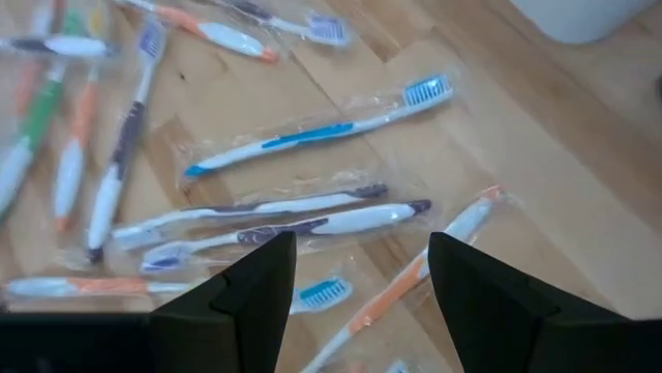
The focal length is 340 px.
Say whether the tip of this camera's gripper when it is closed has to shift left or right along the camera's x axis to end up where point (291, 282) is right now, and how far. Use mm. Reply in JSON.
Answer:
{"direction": "left", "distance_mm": 22}

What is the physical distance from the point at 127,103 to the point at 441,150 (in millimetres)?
236

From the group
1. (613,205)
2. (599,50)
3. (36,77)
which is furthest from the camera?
(36,77)

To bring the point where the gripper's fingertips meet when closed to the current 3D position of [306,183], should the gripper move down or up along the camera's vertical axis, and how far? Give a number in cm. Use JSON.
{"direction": "up", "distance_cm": 2.1}

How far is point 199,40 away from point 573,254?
0.292 meters

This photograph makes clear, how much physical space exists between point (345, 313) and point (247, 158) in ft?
0.391

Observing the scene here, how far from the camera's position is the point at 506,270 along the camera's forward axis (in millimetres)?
77

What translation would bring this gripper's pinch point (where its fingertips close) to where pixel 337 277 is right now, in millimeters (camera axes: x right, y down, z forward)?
(-7, 35, 92)

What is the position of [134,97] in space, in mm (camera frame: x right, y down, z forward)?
(-153, -70, 260)

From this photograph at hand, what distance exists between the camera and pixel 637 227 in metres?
0.181

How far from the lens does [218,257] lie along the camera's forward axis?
0.708 ft

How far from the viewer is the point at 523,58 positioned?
0.214 meters

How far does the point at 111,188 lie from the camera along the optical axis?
237 millimetres

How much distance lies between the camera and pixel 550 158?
0.197 metres

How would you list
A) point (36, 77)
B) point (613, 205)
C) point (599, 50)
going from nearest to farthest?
1. point (613, 205)
2. point (599, 50)
3. point (36, 77)

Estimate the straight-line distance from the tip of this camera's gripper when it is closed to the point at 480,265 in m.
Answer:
0.039

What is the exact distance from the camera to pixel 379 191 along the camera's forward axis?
0.209 m

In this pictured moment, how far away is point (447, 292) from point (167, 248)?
0.191 metres

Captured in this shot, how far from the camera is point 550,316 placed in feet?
0.189

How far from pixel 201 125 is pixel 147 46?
75mm

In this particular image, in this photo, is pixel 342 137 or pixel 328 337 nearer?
pixel 328 337

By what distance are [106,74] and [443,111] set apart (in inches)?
10.39

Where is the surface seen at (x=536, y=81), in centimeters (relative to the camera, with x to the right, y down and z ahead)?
(12.8, -6.7, 20.9)

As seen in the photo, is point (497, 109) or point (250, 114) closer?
point (497, 109)

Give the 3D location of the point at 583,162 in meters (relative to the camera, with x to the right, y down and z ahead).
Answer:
(0.146, -0.015, 0.193)

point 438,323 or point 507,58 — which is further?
point 507,58

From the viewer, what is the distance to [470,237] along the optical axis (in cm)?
19.4
